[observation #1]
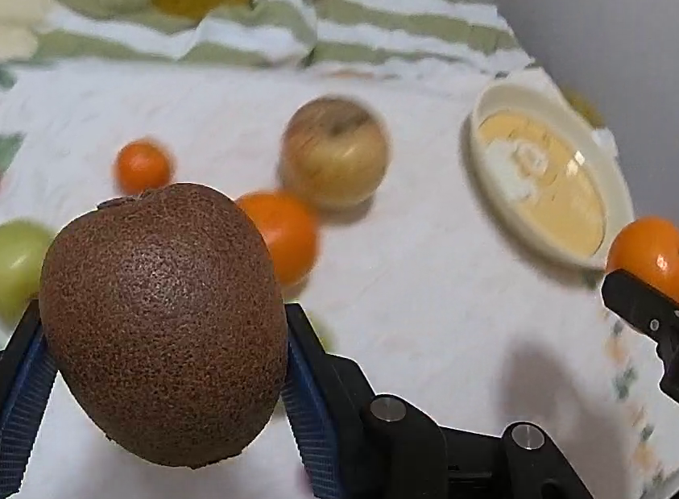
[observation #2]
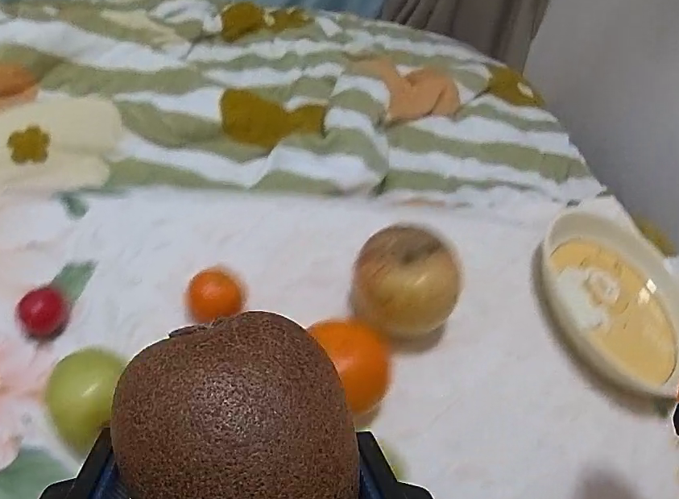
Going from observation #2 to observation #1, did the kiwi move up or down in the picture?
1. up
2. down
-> 1. up
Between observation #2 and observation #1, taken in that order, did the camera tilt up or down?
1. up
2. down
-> 2. down
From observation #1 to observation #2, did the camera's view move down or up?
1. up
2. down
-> 1. up
